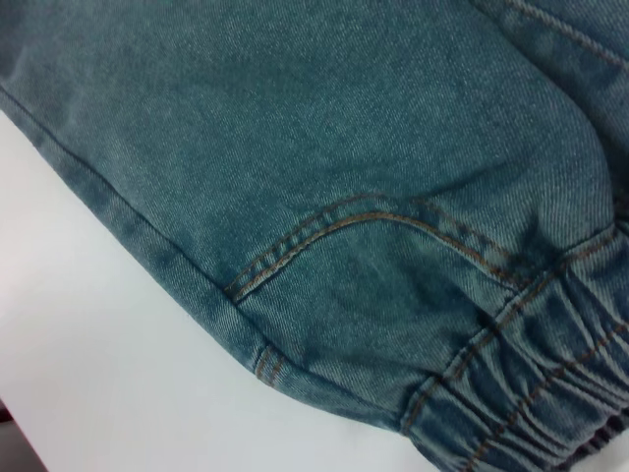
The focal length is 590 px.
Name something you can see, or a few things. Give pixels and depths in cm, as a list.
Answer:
- elastic waist [531, 393]: 18.8 cm

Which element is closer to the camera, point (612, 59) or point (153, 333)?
point (612, 59)

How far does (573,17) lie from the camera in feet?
0.625

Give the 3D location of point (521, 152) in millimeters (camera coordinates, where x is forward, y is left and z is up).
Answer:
(192, -64, 27)

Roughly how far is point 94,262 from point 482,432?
0.179 m

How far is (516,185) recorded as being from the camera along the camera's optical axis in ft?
0.627

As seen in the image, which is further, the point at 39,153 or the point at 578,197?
the point at 39,153

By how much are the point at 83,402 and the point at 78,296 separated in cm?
4.7

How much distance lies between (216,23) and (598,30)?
136 millimetres

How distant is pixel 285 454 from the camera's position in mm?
232

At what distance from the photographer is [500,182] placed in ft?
0.636

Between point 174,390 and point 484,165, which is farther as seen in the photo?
point 174,390

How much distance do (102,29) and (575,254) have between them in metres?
0.209

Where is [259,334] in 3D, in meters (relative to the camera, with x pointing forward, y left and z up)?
(0.232, 0.024, -0.038)

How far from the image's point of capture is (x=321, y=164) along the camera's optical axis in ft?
0.738

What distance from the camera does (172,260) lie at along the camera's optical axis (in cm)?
24.9

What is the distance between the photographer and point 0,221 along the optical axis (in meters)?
0.290

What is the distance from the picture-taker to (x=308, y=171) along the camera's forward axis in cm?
22.7
